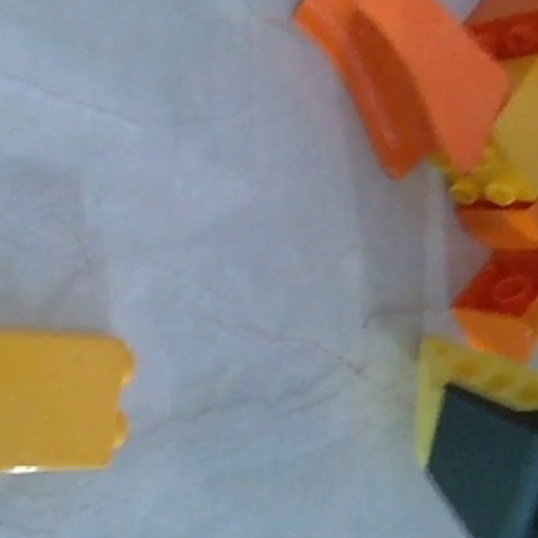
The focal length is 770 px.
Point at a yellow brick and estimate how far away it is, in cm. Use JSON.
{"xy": [32, 408], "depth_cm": 17.6}
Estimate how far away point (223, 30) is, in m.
0.221
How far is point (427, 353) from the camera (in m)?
0.245
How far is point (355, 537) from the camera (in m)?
0.247
